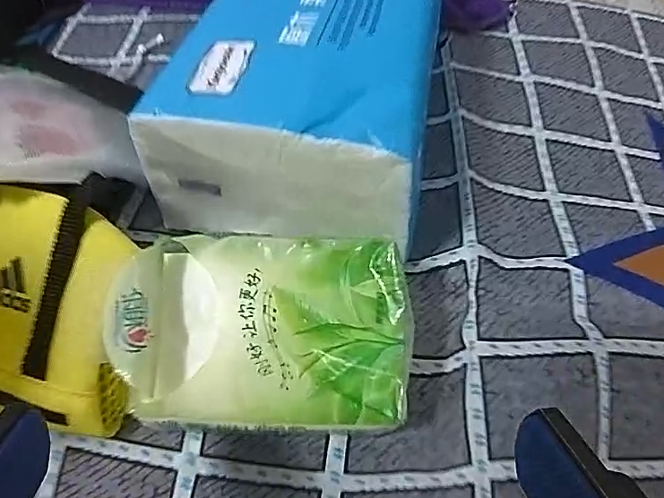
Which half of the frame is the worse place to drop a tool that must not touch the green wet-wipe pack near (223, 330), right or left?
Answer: left
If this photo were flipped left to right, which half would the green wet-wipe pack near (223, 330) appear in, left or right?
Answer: right
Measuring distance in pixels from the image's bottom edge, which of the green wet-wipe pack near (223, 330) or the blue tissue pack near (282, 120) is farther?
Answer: the blue tissue pack
